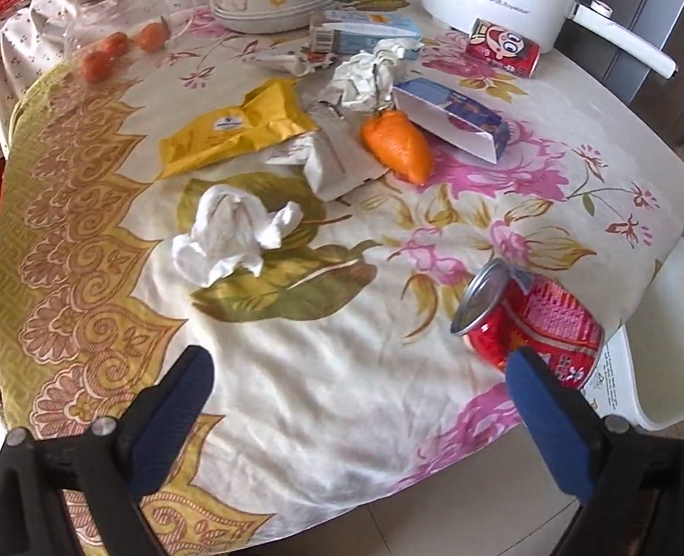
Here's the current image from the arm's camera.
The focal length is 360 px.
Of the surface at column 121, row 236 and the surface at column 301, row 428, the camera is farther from the surface at column 121, row 236.
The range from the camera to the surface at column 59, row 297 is 193 mm.
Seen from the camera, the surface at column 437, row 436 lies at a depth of 180 mm.
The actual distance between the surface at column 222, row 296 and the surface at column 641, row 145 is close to 494 mm.
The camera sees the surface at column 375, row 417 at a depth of 180 mm.
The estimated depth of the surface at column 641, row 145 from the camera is 311 mm.
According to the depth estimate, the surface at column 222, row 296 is 205 mm from the camera.
